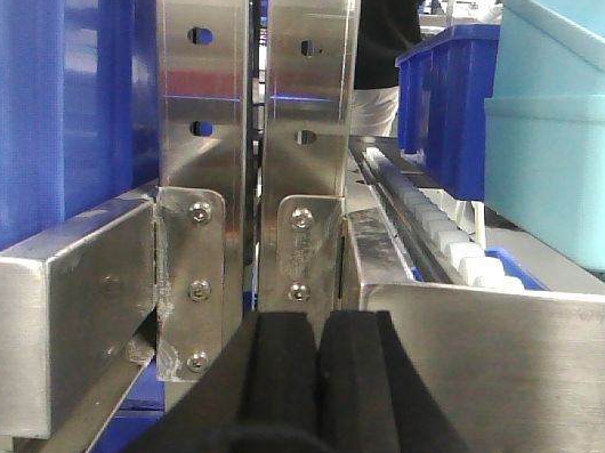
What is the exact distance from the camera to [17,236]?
10.02 inches

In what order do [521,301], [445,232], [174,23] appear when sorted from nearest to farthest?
[521,301] → [174,23] → [445,232]

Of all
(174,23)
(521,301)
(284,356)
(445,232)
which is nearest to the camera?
(284,356)

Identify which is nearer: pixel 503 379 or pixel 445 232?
pixel 503 379

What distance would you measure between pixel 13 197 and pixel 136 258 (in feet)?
0.242

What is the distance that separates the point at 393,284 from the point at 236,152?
0.437 ft

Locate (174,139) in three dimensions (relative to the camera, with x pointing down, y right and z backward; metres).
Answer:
(-0.049, -0.072, -0.314)

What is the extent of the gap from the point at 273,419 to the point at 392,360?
0.93 inches

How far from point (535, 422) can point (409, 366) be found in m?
0.152

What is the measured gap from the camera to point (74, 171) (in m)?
0.290

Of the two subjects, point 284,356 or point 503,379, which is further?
point 503,379

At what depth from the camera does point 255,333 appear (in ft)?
0.351

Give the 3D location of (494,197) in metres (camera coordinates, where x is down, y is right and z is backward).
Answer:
(-0.024, 0.162, -0.474)

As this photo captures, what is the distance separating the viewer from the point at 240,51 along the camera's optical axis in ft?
0.956

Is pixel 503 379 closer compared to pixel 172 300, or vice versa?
pixel 503 379

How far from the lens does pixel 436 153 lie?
64.7 cm

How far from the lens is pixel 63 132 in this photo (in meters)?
0.270

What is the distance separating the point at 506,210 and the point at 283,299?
202 millimetres

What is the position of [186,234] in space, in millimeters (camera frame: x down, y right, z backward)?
(5, -68, -331)

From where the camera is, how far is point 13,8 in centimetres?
22.9

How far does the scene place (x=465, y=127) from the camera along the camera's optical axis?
0.522 metres

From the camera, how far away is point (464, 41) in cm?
51.8

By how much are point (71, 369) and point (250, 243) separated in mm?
136
